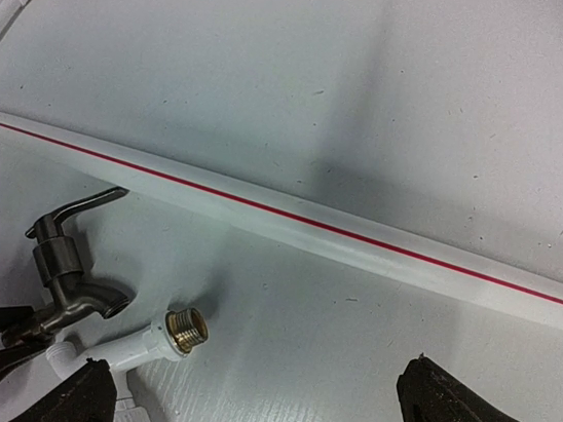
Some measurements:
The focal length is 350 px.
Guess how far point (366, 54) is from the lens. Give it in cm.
22.3
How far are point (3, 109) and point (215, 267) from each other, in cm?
26.9
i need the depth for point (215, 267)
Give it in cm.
19.5
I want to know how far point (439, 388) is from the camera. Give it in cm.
8.1
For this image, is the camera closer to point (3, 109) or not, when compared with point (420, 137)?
no
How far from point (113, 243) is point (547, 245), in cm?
27.1
